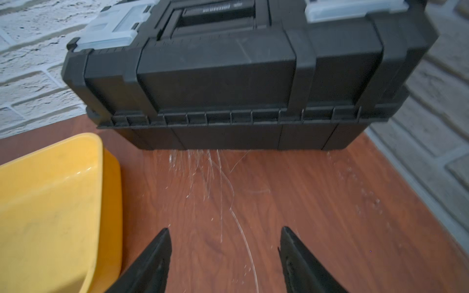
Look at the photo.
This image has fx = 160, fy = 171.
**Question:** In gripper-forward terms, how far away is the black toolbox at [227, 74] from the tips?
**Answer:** ~4.7 inches

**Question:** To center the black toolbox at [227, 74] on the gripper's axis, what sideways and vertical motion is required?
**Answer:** 0.1 inches left, 2.8 inches up

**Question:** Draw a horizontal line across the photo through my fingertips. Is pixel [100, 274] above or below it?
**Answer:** below

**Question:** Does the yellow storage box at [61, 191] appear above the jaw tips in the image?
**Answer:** yes

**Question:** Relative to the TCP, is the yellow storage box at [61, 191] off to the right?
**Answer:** no

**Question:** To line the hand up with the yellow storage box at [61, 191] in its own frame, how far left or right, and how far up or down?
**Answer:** 12.5 inches left, 4.9 inches down

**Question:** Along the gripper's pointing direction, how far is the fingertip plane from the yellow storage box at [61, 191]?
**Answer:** ~6.9 inches

